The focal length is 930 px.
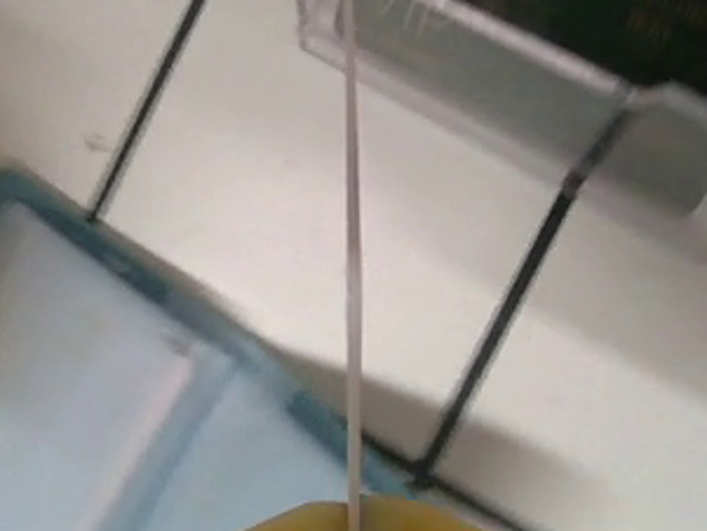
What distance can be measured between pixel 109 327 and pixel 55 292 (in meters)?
0.017

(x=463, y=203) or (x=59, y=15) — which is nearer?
(x=463, y=203)

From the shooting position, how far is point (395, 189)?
8.27 inches

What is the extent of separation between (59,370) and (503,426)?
10.7 cm

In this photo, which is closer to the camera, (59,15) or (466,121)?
(466,121)

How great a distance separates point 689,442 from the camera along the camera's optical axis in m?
0.194

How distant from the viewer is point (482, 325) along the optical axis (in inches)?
8.07

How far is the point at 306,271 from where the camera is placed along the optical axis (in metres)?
0.215

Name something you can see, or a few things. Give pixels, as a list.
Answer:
- clear stand [684,186]

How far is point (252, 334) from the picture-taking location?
0.218 metres

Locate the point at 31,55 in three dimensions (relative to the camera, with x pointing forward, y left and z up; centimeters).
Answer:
(23.4, 8.3, 5.4)

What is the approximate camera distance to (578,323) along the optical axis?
0.200m

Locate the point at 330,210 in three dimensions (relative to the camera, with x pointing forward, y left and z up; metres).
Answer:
(0.214, 0.006, 0.013)

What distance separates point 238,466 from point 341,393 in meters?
0.030

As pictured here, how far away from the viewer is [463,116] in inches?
8.12

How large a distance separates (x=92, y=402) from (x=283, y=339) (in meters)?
0.049

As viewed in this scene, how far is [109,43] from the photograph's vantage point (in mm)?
229
